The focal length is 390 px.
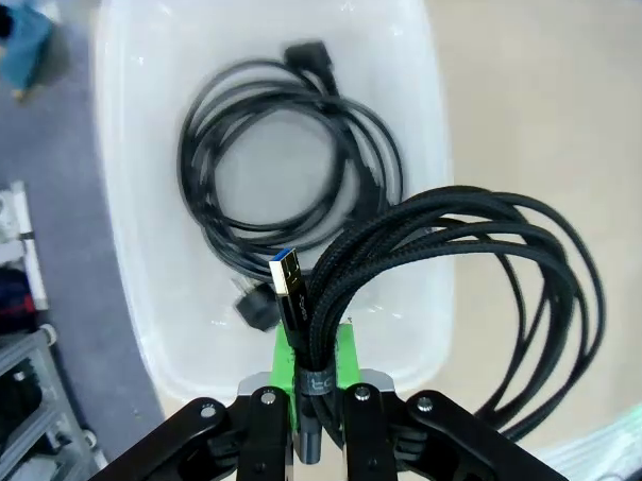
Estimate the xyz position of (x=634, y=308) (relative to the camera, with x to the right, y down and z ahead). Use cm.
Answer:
(41.5, 8.6, 38.4)

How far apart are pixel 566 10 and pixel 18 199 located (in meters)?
1.638

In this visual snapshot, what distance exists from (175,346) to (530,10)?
1.557 feet

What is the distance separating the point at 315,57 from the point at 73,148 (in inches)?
49.41

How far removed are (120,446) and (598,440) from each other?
65.19 inches

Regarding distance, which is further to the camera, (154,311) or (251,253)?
(251,253)

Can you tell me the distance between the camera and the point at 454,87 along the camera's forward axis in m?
0.334

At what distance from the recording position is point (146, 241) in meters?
0.244

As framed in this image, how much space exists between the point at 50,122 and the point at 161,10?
1256 millimetres

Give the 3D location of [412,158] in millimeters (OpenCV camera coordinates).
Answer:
(84, -75, 341)

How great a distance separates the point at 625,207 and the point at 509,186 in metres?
0.181

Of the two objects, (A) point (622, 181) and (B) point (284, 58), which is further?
(A) point (622, 181)

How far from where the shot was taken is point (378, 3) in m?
0.317

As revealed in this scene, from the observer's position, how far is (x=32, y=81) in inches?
43.43

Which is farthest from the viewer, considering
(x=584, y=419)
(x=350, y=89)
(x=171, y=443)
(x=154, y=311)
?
(x=584, y=419)

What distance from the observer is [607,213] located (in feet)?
1.187

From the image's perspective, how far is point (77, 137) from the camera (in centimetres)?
114.7

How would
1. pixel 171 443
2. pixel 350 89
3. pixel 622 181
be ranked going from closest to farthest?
pixel 171 443
pixel 350 89
pixel 622 181

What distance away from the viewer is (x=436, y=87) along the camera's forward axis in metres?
0.333

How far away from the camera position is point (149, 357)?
0.236 metres

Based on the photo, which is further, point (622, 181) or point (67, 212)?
point (67, 212)

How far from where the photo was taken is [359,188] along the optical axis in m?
0.315

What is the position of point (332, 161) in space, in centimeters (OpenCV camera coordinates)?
(1.0, -6.8, 32.9)
